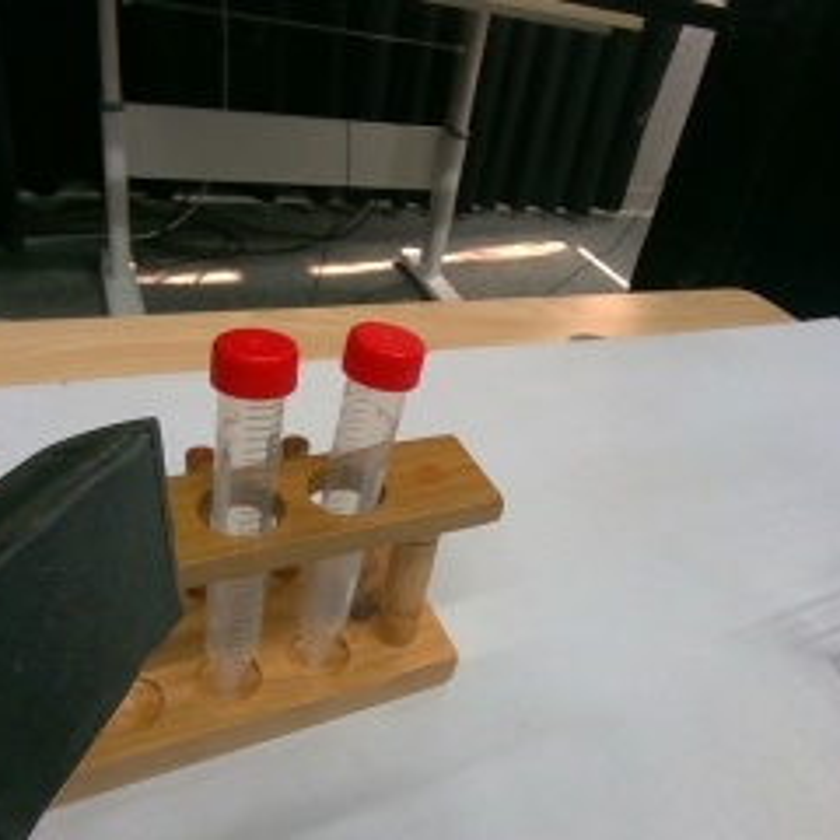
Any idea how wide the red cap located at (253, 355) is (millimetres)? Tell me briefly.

20 mm wide.

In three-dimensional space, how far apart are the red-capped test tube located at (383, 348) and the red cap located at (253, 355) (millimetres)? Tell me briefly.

Looks like 33 mm.

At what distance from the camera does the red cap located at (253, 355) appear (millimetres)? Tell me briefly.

It's 181 mm away.

